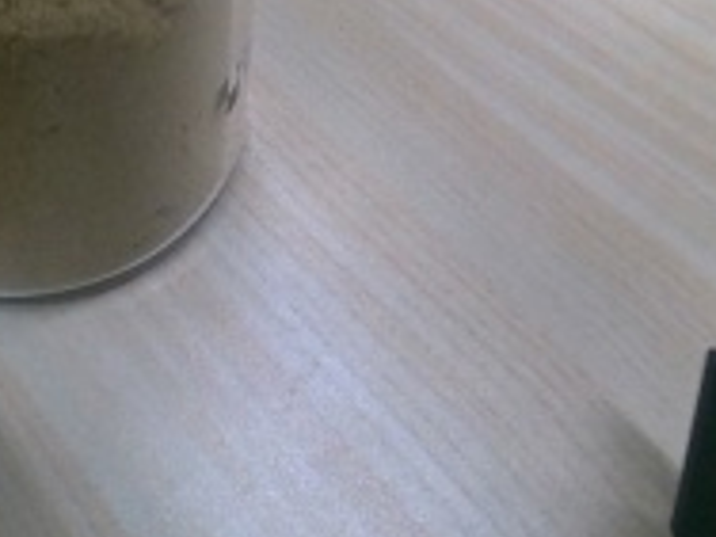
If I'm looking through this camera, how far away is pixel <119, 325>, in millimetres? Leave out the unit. 129
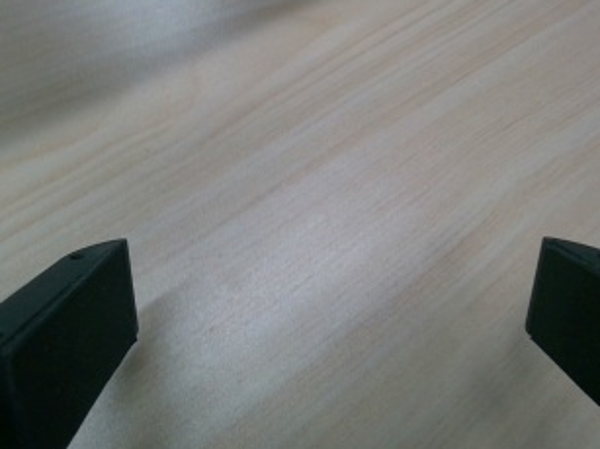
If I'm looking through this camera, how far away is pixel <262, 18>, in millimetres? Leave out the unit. 188
